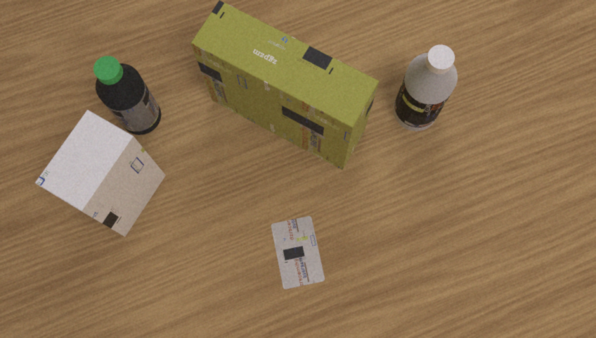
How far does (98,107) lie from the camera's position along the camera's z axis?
33.18 inches

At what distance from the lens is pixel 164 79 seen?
0.85m

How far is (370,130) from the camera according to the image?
83.1 cm

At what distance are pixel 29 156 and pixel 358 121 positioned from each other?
17.92 inches

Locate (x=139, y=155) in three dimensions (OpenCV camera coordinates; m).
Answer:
(-0.182, -0.016, 0.700)

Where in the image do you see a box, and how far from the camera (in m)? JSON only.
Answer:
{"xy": [102, 173], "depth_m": 0.647}

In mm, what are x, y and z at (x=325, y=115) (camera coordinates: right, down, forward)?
(30, -58, 663)

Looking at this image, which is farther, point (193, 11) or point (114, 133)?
point (193, 11)

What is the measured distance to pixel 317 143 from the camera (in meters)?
0.77

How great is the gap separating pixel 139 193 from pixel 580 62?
629 mm

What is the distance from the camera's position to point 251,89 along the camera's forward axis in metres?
0.71

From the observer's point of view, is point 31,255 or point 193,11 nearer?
point 31,255

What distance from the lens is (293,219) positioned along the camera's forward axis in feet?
2.62

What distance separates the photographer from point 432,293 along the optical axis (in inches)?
30.37

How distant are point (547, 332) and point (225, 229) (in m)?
0.42

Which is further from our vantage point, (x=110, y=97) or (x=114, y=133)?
(x=110, y=97)

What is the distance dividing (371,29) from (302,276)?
362 millimetres

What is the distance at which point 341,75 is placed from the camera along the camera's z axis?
0.67m
